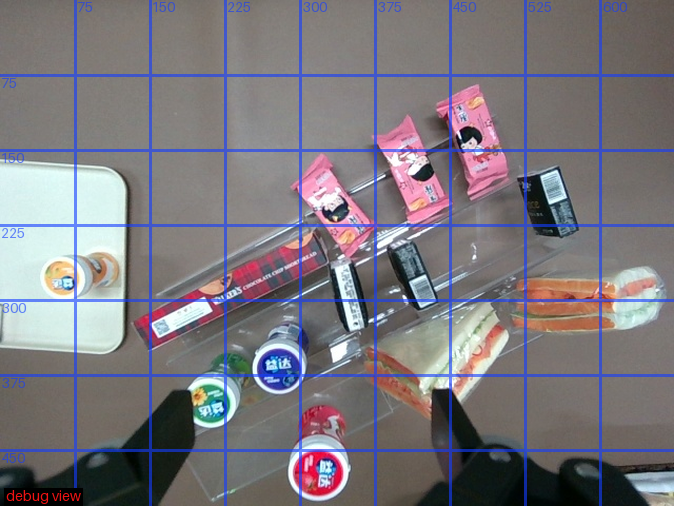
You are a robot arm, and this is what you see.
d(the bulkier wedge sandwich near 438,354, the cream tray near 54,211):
55 cm
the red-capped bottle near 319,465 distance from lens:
37 cm
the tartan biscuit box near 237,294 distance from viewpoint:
47 cm
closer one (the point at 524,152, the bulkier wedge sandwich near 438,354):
the bulkier wedge sandwich near 438,354
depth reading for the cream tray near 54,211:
56 cm
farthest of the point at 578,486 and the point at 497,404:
the point at 497,404
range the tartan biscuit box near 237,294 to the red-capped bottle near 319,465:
20 cm
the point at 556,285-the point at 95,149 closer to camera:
the point at 556,285
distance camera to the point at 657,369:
59 cm
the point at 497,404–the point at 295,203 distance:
42 cm
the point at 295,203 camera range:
57 cm
